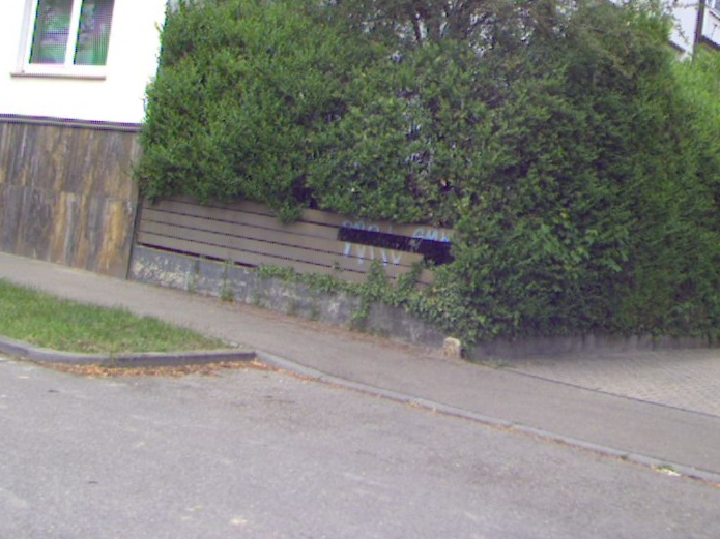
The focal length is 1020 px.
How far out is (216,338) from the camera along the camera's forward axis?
33.5 ft

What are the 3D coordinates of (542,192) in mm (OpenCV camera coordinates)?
(2097, -851, 11556)

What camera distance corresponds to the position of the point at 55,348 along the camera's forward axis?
8.71m

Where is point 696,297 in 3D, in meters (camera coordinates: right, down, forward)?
(5.42, 0.43, 16.08)

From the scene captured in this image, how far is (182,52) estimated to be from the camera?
13987 millimetres

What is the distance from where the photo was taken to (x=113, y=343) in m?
9.21

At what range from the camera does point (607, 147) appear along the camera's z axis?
1270 cm

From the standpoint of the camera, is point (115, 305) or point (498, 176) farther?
point (115, 305)

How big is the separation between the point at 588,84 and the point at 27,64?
913 centimetres

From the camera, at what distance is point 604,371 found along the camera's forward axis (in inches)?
461

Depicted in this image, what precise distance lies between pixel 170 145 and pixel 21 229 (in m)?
3.70

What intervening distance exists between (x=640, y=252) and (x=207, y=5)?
679 cm

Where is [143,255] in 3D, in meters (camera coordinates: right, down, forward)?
(-2.91, -0.21, 14.19)

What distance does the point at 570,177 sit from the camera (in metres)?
12.1

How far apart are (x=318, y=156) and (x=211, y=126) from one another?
1.64 metres

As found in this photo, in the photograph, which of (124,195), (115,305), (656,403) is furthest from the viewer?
(124,195)

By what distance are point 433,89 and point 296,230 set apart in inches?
97.3

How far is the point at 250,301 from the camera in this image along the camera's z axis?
12936 millimetres

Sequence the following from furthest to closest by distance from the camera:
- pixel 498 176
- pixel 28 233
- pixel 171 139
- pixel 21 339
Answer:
pixel 28 233 → pixel 171 139 → pixel 498 176 → pixel 21 339

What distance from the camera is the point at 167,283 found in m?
13.9

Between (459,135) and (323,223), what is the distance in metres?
2.11

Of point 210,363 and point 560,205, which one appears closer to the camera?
point 210,363
